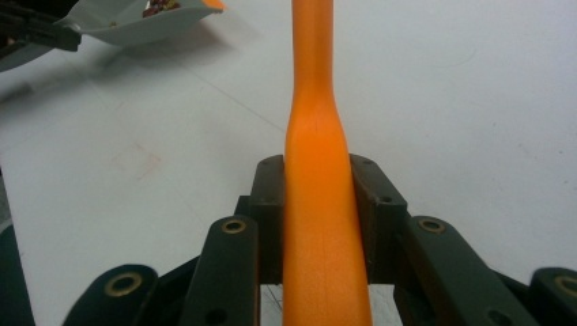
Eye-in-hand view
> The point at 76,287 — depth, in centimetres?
18.4
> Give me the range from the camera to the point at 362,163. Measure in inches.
3.9
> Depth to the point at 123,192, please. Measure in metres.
0.228
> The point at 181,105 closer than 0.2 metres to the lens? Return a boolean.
false
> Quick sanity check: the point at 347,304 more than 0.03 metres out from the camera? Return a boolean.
true
